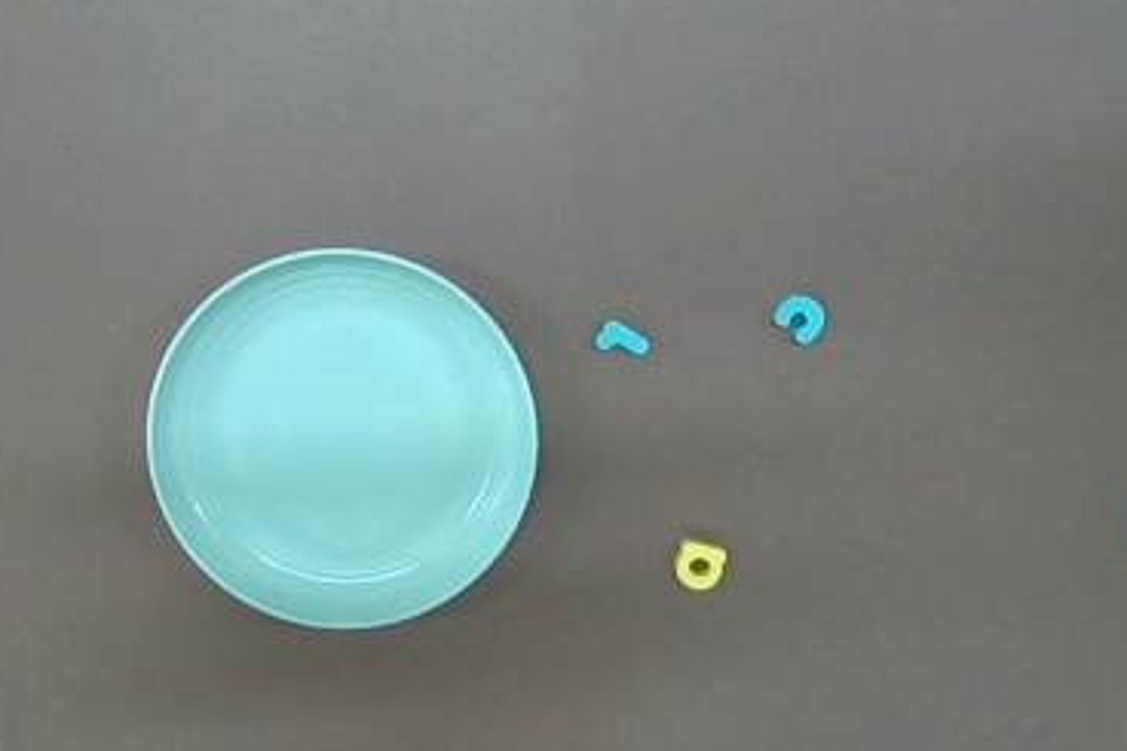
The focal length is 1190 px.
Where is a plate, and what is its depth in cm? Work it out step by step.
Pixel: (341, 406)
Edges: (148, 438), (537, 438)
Apparent size = 537 - 148 = 389 px
Physical size ≈ 19.8 cm
Distance = focal length × physical size / apparent size = 1190 × 19.8 / 389 = 60.6 cm
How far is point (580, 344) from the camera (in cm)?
62.0
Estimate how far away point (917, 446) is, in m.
0.63
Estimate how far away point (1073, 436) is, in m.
0.63
